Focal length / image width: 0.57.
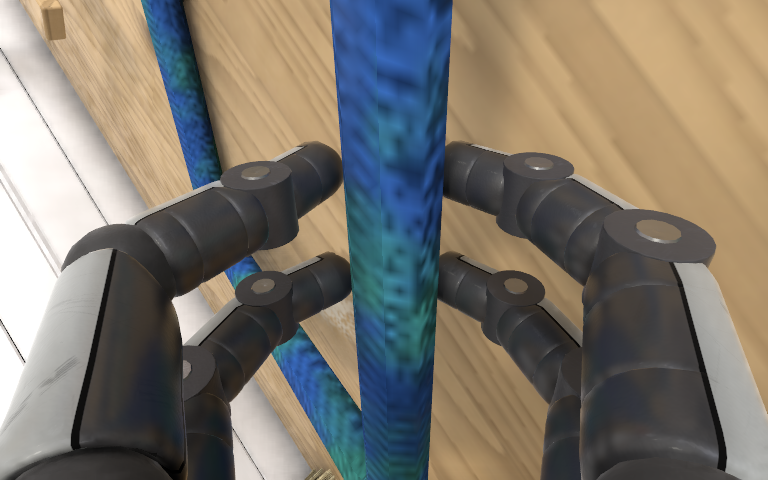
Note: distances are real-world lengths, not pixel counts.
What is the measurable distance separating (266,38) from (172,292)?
0.218m

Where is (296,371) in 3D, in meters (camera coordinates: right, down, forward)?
(-0.050, 0.076, 0.255)

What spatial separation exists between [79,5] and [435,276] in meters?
0.520

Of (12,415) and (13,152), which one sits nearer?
(12,415)

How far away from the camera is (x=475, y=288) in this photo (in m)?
0.128

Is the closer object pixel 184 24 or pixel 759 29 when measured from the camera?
pixel 759 29

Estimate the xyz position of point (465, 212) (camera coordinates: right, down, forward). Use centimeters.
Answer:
(3.8, -1.3, 20.8)

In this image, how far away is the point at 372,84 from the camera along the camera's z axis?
8.9cm

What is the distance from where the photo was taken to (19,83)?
0.565 meters

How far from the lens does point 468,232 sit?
0.695 ft

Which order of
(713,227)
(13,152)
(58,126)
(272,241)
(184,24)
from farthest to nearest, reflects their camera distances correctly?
1. (58,126)
2. (13,152)
3. (184,24)
4. (713,227)
5. (272,241)

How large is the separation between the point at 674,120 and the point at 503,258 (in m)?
0.088

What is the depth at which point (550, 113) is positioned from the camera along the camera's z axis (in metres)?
0.161

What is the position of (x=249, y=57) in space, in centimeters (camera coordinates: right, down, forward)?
(-8.4, -11.5, 27.9)

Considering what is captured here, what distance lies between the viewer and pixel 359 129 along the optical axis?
0.316 feet

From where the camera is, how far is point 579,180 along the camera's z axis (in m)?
0.097

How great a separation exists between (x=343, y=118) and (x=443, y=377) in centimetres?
21.3

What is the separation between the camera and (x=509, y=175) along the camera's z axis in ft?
0.339

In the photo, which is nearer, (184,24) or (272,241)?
(272,241)

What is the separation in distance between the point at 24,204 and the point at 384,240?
0.586m

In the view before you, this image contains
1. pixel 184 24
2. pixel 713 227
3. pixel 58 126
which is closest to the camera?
pixel 713 227

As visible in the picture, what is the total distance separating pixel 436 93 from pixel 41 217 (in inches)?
23.21

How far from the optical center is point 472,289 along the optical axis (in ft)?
0.422
